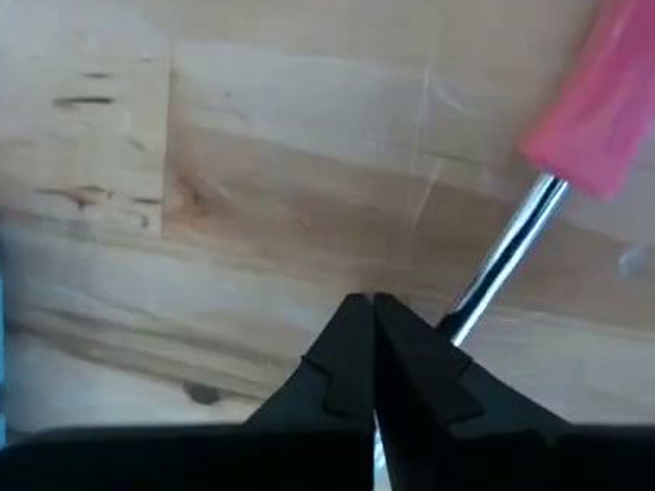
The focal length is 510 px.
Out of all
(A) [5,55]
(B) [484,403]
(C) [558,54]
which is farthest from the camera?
(A) [5,55]

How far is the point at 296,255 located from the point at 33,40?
0.076m

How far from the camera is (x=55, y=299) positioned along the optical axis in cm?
12.9

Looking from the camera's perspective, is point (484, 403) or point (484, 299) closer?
point (484, 403)

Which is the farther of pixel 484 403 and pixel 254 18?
pixel 254 18

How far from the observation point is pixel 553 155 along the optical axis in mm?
94

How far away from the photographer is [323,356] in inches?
2.97

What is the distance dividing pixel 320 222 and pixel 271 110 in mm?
25

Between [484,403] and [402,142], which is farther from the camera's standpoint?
[402,142]

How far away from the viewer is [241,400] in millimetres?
124

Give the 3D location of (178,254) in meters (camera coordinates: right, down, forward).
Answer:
(-0.034, 0.002, 0.118)

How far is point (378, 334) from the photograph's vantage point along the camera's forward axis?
3.47 inches

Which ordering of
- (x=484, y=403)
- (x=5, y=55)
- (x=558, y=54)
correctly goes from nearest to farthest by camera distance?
(x=484, y=403) < (x=558, y=54) < (x=5, y=55)

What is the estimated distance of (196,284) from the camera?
0.119m

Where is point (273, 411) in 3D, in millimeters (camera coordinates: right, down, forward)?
(-6, 20, 61)

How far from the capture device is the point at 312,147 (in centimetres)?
10.5

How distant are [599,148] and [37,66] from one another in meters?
0.120

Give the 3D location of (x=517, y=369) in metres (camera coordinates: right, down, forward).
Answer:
(0.040, 0.026, 0.107)

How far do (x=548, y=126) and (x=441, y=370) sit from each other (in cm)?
5.2

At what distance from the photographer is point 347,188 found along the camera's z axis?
0.105m

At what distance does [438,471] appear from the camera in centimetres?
6.9

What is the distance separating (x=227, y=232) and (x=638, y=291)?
0.278 feet

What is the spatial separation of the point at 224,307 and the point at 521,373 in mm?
67
